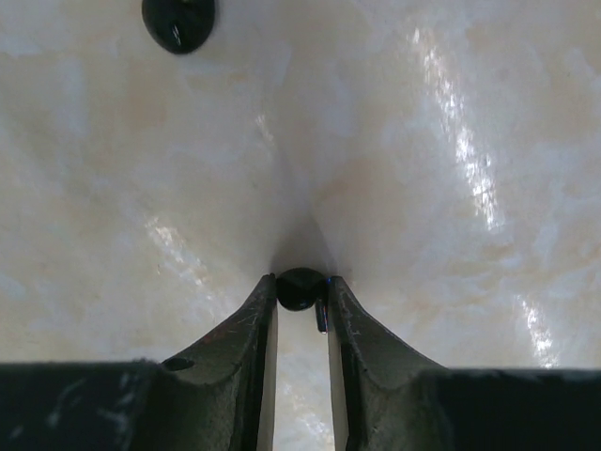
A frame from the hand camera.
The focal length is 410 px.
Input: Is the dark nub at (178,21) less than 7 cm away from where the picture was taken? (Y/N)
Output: N
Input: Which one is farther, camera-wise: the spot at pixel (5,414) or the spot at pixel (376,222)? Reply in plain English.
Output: The spot at pixel (376,222) sits farther back.
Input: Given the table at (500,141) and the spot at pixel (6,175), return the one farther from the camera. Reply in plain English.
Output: The spot at pixel (6,175), by depth.
